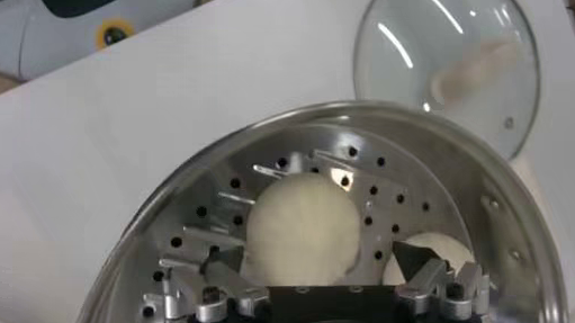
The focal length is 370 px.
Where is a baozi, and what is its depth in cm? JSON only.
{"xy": [303, 229], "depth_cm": 22.1}
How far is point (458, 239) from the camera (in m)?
0.302
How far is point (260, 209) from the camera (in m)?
0.230
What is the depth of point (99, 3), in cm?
78.4
